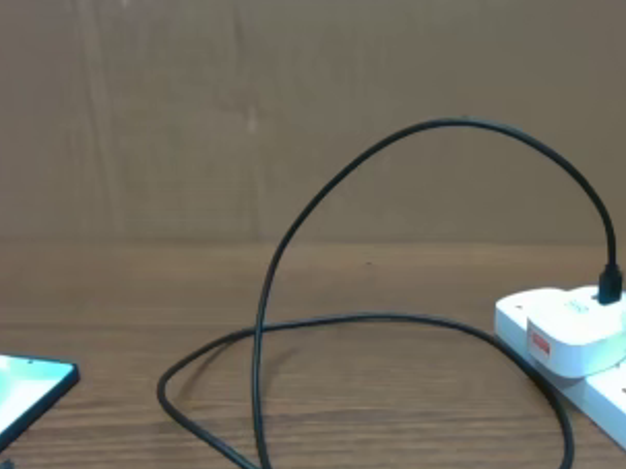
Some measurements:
What is the distance between the camera and pixel 339,203?

63.3 cm from the camera.

From the camera's viewpoint, is pixel 147,325 closer in than pixel 131,224?

Yes.

Q: distance between pixel 73,275 and pixel 372,91?

Just about 31.0 cm.

What distance is pixel 73,275 from the camera at?

61.7 cm.

How far from pixel 339,203 is pixel 141,133?

That's roughly 19.4 cm.

